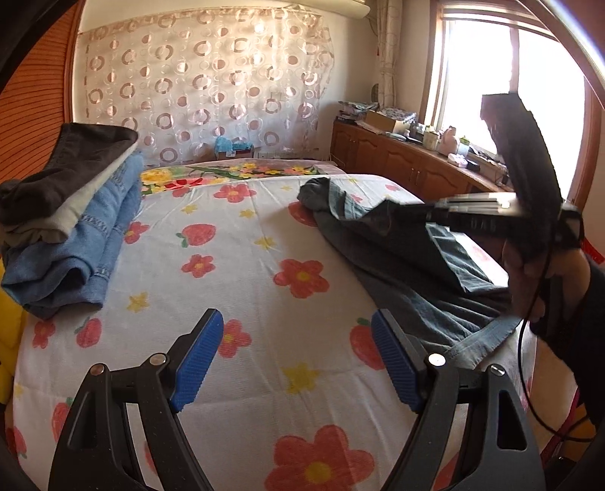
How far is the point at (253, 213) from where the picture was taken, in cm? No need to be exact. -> Around 32 cm.
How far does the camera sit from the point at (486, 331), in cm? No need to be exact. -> Around 17 cm.
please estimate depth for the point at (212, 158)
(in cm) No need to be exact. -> Around 180 cm.
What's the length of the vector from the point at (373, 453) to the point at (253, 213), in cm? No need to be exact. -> Around 31 cm.
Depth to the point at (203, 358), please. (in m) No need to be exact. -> Around 0.09 m.
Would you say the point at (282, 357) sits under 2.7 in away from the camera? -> No.
